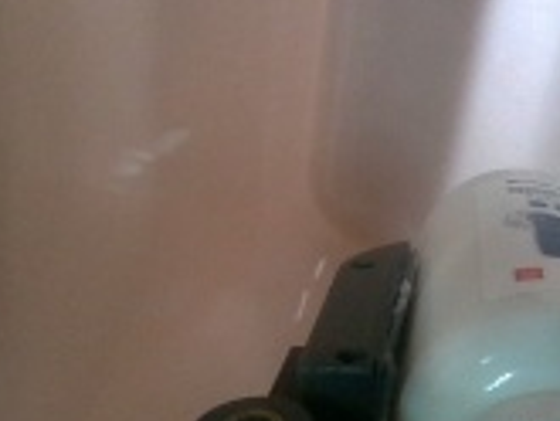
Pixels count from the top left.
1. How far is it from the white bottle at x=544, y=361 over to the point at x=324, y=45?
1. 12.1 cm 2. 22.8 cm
1
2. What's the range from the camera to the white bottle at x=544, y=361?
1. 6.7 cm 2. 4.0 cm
1
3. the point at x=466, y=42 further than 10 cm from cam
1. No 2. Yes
2
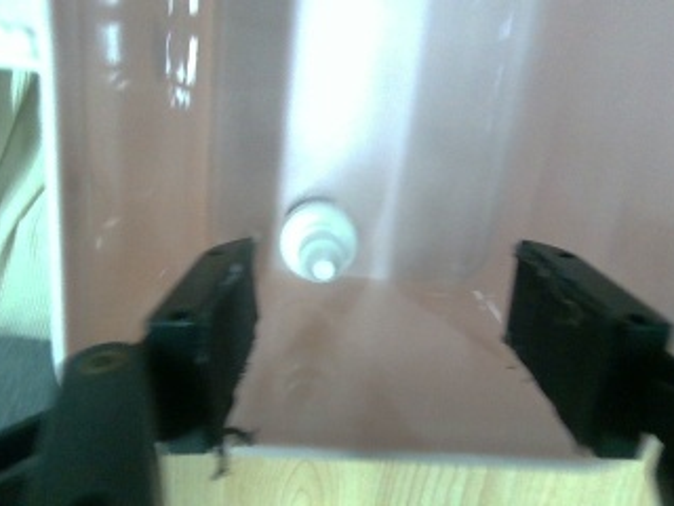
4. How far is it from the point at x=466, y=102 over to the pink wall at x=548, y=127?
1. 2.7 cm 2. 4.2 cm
2
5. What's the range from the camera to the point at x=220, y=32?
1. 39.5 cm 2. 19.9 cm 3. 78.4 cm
2
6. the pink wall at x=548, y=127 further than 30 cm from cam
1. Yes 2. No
2
